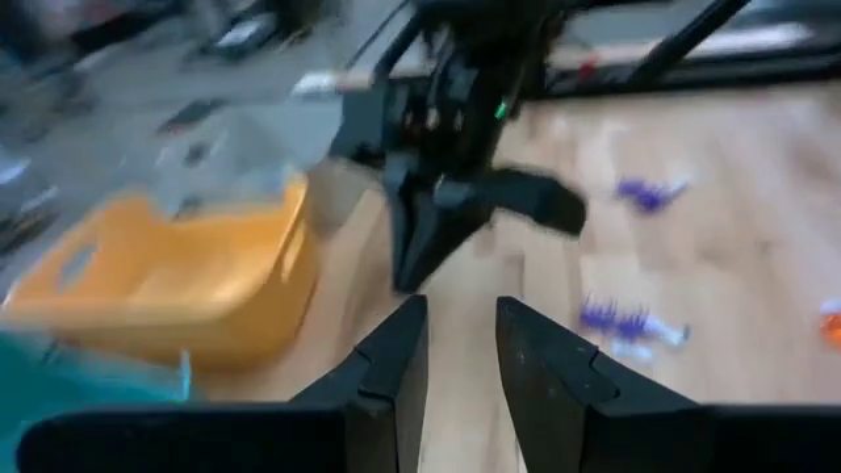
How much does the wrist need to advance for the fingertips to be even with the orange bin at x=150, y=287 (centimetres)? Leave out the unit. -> 26.0
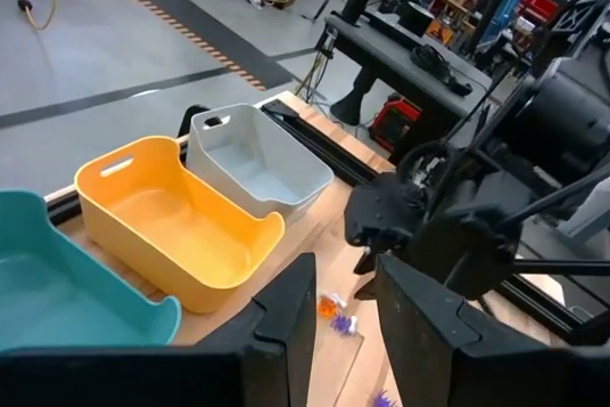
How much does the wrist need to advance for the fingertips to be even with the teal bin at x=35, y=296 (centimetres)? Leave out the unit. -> 19.2
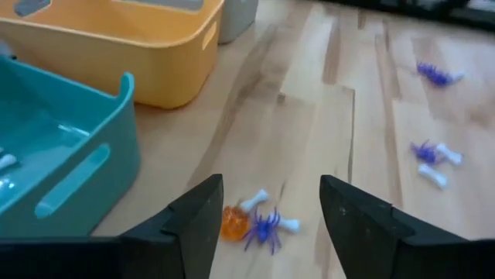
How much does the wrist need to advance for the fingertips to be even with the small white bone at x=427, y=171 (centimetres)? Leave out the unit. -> 11.0
